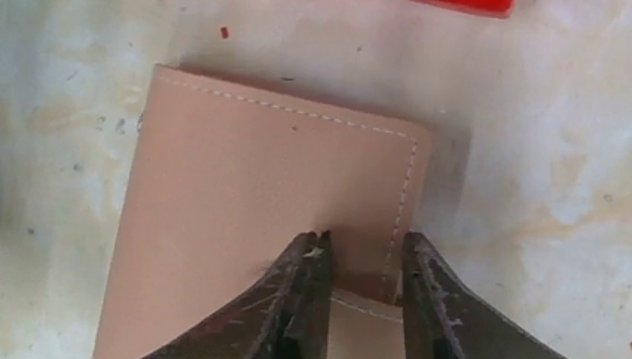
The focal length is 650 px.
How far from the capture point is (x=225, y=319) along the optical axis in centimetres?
9.5

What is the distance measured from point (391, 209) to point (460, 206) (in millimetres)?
21

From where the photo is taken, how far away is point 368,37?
163 millimetres

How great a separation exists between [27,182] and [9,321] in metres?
0.044

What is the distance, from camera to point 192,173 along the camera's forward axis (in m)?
0.162

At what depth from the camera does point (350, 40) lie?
164mm

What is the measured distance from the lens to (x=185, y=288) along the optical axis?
16.5 cm

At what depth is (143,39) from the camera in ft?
0.606

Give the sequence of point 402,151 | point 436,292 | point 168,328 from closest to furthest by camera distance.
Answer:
point 436,292 < point 402,151 < point 168,328

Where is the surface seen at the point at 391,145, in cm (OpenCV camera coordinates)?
(1.8, -0.8, 14.7)

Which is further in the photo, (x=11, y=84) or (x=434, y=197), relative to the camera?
(x=11, y=84)

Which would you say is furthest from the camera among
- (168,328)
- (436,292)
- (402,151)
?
(168,328)

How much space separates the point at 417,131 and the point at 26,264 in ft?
0.427

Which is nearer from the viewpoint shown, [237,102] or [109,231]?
[237,102]

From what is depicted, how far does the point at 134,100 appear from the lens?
0.614 ft

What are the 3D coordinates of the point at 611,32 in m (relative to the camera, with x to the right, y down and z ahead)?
(0.069, -0.034, 0.143)

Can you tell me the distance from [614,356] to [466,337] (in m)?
0.084

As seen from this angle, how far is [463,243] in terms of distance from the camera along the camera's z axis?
0.159 m

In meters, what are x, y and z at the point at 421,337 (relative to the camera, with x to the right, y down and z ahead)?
(0.019, 0.028, 0.115)

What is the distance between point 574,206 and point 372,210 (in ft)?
0.160

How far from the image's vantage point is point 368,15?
0.533 feet

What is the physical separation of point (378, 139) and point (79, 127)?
0.313ft

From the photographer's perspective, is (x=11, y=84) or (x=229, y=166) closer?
(x=229, y=166)
